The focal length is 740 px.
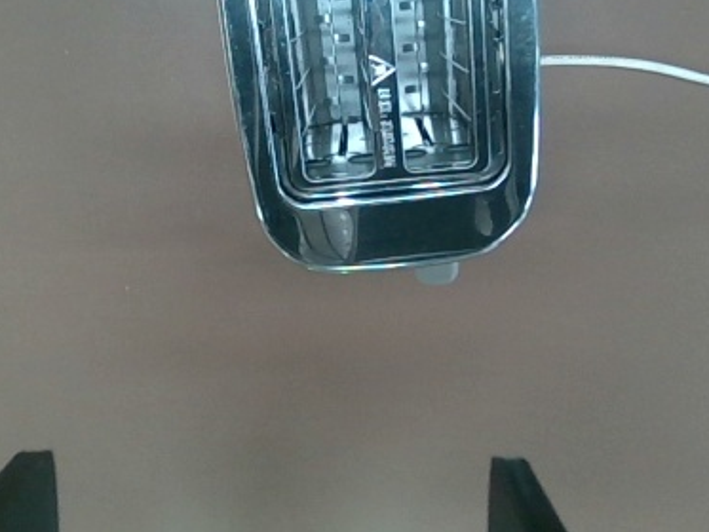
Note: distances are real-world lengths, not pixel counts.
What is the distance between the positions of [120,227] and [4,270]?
0.106 metres

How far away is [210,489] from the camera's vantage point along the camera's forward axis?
0.665 meters

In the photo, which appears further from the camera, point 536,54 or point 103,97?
point 103,97

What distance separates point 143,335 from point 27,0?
0.276m

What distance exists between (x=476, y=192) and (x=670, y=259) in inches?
11.11

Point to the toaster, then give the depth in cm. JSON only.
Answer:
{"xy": [377, 14], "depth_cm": 36.6}

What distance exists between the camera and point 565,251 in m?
0.586

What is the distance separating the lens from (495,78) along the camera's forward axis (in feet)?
1.192

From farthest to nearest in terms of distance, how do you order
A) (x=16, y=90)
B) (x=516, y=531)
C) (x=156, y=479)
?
(x=156, y=479)
(x=16, y=90)
(x=516, y=531)

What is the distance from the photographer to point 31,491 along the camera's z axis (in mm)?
139

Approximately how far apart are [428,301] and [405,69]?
0.259 m

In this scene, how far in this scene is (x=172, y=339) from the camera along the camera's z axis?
612mm

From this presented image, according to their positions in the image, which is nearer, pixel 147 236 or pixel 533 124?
pixel 533 124

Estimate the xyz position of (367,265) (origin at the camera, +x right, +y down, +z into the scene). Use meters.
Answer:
(0.007, -0.001, 0.393)

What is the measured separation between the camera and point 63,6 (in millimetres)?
515

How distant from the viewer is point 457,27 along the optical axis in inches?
14.48

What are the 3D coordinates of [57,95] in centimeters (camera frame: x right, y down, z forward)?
(-22.4, -12.9, 53.8)

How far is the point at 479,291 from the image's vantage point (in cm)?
59.8
